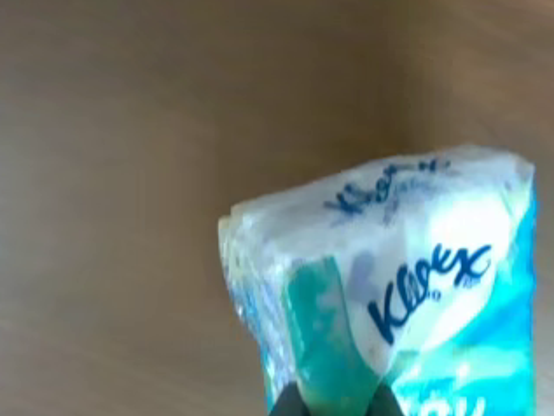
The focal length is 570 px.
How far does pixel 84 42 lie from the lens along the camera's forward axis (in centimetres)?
13.8

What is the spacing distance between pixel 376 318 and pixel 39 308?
0.104m

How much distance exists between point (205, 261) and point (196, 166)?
2.4cm

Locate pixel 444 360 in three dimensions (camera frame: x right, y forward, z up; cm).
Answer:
(2.8, 9.2, -2.5)

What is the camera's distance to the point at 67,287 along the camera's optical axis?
0.497 ft

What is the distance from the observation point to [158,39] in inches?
5.36

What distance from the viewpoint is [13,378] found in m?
0.158

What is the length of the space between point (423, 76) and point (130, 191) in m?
0.077

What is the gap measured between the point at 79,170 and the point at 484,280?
0.100 meters

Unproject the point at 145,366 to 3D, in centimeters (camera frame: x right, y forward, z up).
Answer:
(-3.4, 15.4, -4.2)

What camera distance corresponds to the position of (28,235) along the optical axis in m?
0.149

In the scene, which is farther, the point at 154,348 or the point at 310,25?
the point at 154,348

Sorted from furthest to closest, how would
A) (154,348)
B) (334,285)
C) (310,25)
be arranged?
(154,348)
(310,25)
(334,285)

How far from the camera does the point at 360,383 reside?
0.080 m

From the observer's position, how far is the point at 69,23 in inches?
5.41

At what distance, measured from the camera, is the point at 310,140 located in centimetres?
13.8

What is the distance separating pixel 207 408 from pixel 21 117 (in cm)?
8.8

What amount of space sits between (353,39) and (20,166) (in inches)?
3.43

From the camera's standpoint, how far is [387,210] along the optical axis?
0.087 m

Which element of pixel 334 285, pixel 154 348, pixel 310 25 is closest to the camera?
pixel 334 285

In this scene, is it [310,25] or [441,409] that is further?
[310,25]

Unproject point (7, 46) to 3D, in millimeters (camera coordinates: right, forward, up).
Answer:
(-63, 140, 38)

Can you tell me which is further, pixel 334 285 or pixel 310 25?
pixel 310 25
